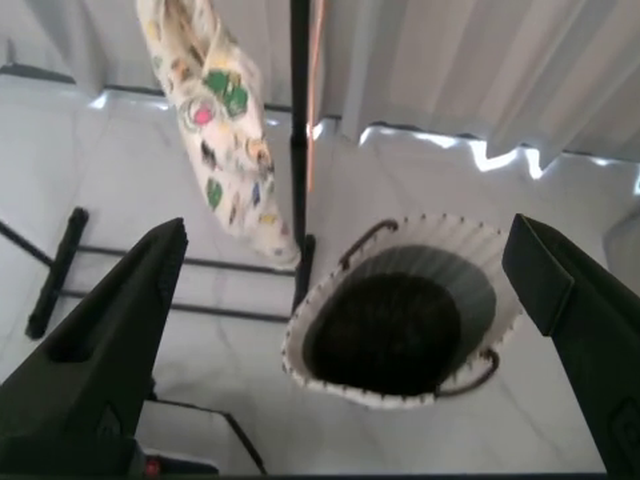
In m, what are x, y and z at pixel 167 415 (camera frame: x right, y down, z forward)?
(-0.309, 0.355, 0.868)

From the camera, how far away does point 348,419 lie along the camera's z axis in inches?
44.31

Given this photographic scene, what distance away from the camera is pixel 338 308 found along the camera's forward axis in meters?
1.10

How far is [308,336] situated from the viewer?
36.62 inches

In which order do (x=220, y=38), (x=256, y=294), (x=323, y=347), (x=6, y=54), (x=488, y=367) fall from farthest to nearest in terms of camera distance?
(x=6, y=54) → (x=256, y=294) → (x=323, y=347) → (x=488, y=367) → (x=220, y=38)

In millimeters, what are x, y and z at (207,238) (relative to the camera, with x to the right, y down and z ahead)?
(-344, -6, 1319)

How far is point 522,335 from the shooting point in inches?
48.61

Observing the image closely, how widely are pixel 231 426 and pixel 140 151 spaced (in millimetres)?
972

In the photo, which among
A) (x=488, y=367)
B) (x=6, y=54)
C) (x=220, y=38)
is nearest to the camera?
(x=220, y=38)

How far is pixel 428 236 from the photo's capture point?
942 mm

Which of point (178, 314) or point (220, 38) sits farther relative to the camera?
point (178, 314)

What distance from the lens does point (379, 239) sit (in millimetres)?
846

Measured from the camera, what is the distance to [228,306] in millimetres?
1233

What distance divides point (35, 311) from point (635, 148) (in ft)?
6.24

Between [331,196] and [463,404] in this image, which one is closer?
[463,404]

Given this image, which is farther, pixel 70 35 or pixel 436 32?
pixel 70 35

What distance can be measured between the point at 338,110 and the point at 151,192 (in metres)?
0.67

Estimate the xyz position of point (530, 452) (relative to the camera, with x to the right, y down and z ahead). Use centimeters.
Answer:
(53.8, 54.6, 110.9)

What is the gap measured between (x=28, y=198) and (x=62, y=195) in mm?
104

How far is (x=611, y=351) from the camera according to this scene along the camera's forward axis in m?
0.14

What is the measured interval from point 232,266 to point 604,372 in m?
1.19

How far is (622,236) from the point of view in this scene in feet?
4.36

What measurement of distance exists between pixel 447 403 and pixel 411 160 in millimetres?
765
